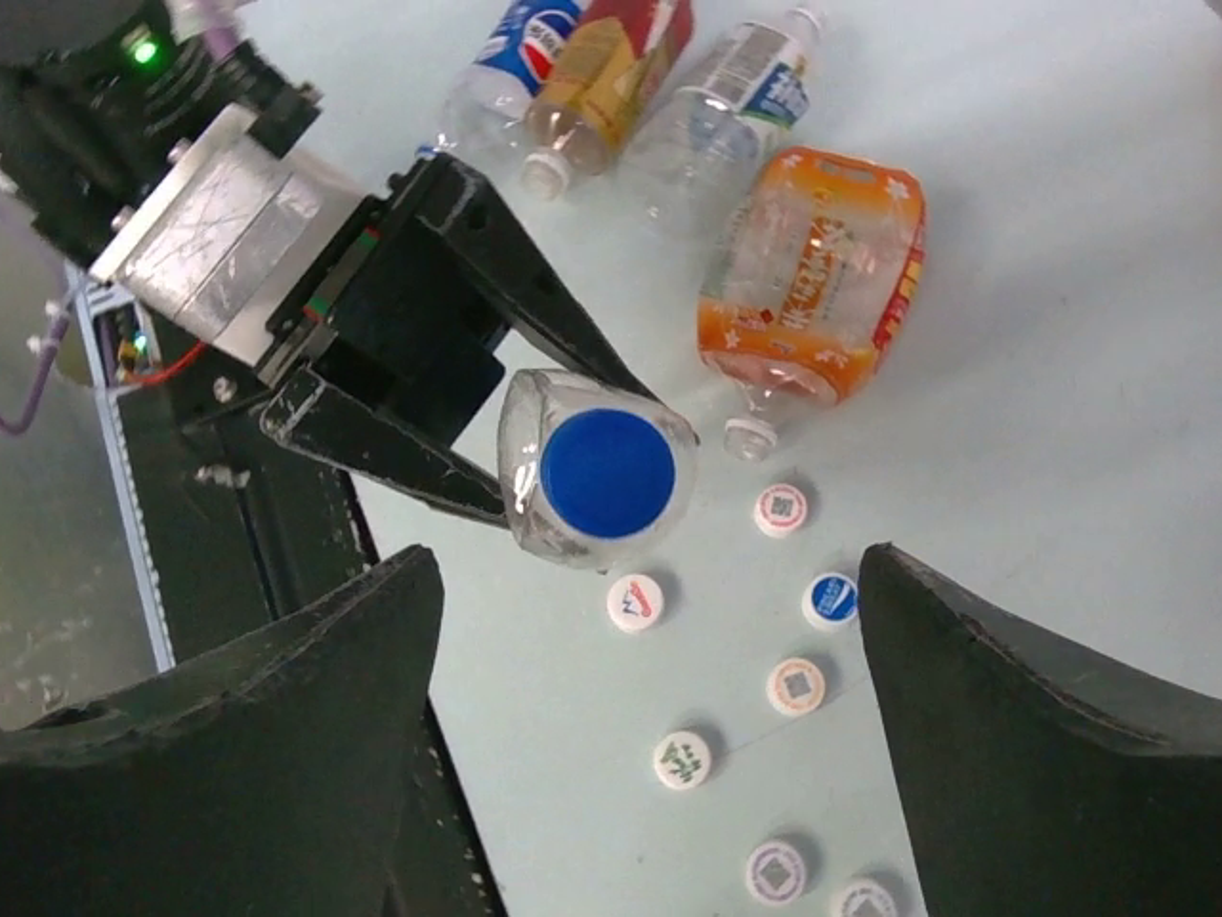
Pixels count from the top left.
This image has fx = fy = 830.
In the real world, how wide is the bottle @ (808, 287)?
Approximately 11.4cm.
Actual length of the bottle @ (808, 287), please.
Around 18.6cm, longest side.
Depth reading at the white cap @ (797, 677)?
43.3cm from the camera.
How far are the white cap @ (797, 677) and the bottle @ (808, 287) from each other?
Approximately 22.4cm.
Distance of the bottle @ (808, 287) from the lens?
It's about 48.8cm away.
